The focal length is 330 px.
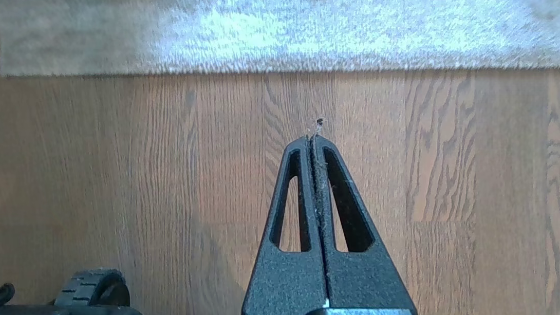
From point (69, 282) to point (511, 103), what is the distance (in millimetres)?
795

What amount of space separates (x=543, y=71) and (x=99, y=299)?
2.749 ft

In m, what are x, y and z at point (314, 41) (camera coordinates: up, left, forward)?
(0.204, -0.060, 0.585)

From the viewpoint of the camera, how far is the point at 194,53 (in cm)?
59.3

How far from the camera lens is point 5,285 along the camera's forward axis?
1.475 feet

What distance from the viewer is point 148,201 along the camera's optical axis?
607 millimetres

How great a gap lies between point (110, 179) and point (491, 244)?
2.293 ft

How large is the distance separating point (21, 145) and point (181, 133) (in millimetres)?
300

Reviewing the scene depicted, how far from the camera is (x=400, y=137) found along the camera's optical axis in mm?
586

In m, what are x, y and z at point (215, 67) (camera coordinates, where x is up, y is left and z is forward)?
(0.161, 0.117, 0.593)

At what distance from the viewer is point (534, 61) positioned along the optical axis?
57.6 centimetres

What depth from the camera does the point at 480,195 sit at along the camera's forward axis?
0.582 meters

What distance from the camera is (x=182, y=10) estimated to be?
0.592 metres

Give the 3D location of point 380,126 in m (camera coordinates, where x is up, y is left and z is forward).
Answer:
(0.054, -0.178, 0.588)

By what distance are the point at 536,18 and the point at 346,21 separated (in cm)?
33.2

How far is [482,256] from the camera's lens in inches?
22.84

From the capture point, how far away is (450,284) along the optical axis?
57.9 centimetres

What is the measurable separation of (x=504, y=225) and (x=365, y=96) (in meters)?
0.337
